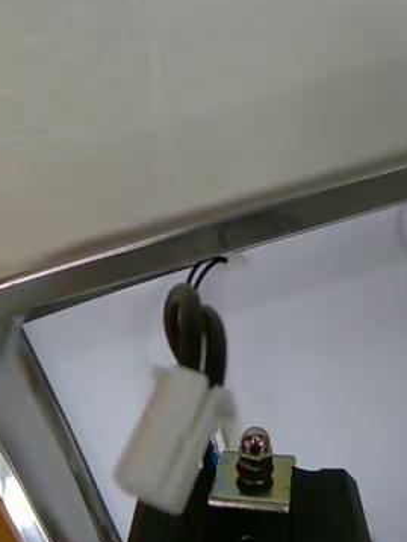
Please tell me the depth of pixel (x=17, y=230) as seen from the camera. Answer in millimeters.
214 mm.
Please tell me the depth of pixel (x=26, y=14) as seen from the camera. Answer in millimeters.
186 mm.
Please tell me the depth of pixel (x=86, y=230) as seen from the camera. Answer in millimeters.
216 mm.
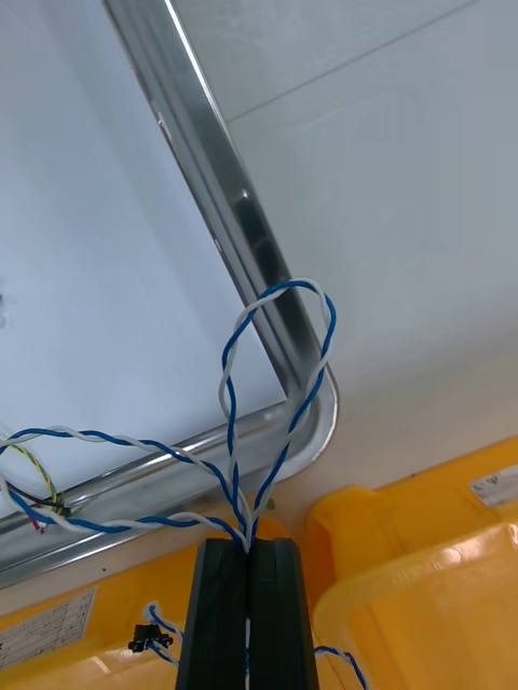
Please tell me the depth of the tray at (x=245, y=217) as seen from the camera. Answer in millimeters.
169 mm.
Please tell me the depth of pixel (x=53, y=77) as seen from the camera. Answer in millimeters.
178 mm.
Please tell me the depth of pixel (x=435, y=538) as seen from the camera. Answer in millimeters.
182 mm.
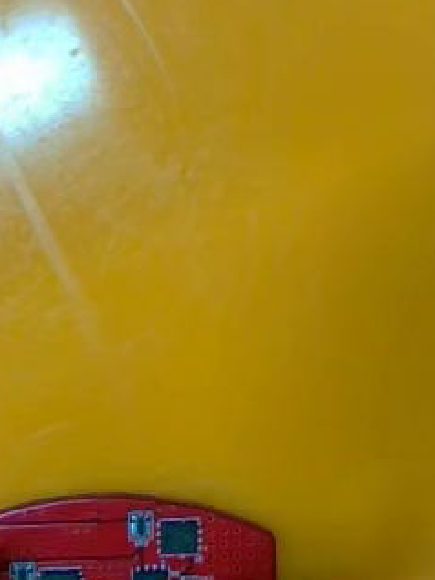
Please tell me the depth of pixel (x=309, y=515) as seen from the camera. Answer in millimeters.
114 mm.
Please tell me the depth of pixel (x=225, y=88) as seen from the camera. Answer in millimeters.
105 mm.
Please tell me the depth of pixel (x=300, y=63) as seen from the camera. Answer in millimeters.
105 mm.
